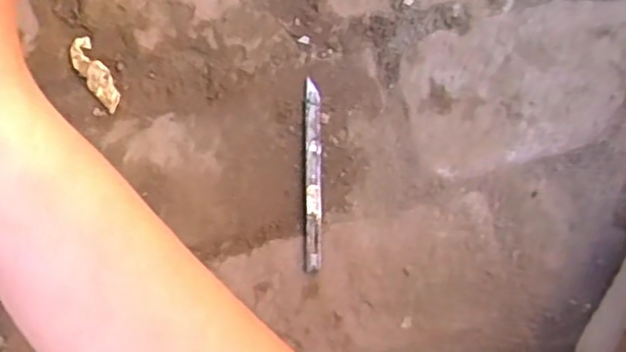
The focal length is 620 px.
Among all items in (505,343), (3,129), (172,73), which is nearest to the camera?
(3,129)

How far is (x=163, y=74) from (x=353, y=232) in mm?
182

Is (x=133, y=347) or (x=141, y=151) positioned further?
(x=141, y=151)

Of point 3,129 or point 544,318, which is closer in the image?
point 3,129

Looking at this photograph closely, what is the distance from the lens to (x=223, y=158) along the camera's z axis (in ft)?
1.49

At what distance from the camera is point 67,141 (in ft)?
0.55

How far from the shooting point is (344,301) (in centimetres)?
47.3

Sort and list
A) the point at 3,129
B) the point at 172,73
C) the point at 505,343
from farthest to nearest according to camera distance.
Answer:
1. the point at 505,343
2. the point at 172,73
3. the point at 3,129

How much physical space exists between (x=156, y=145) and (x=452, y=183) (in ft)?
0.73

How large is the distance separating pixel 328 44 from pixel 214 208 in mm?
147

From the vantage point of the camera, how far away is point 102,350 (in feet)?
0.56

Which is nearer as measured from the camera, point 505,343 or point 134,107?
point 134,107

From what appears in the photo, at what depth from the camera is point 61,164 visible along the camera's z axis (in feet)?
0.54

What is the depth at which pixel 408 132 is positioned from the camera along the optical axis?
45.9cm

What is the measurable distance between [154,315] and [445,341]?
0.36 metres

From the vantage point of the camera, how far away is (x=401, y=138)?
45.9 centimetres

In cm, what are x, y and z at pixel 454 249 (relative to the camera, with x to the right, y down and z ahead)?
(10.9, 5.6, 47.6)

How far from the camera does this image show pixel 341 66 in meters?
0.45

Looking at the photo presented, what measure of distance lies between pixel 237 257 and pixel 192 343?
292 millimetres

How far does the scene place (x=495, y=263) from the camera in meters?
0.48

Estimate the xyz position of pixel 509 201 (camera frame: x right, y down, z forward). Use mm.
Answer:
(152, 19, 479)

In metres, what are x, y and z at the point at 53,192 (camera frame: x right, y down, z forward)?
(-0.068, 0.004, 0.162)

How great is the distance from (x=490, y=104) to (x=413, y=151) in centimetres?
6.7
